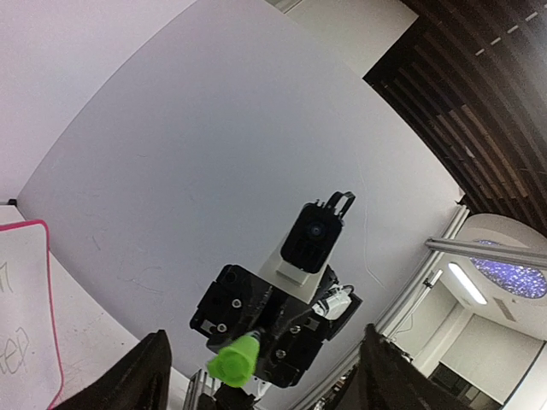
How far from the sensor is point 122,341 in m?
0.599

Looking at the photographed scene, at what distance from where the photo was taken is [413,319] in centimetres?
402.3

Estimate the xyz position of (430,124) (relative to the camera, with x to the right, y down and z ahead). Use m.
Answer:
(1.374, -0.632, 2.118)

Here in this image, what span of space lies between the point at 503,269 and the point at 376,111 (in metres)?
2.981

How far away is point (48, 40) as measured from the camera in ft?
1.392

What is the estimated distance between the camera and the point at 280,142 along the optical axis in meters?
0.739

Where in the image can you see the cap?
(235,359)

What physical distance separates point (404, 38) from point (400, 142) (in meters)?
1.395

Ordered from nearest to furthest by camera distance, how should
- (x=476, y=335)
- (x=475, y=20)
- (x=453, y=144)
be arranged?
1. (x=475, y=20)
2. (x=453, y=144)
3. (x=476, y=335)

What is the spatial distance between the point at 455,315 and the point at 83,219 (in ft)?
17.697

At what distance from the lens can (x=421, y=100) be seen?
1.991 m

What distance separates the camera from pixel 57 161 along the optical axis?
27.22 inches

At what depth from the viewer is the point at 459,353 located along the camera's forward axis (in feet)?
11.800

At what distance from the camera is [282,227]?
2.411ft

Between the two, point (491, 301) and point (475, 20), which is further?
point (491, 301)

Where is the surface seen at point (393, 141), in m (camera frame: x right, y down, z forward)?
(0.362, -0.166, 0.762)

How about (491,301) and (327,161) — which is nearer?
(327,161)

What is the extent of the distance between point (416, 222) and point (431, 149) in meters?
1.990
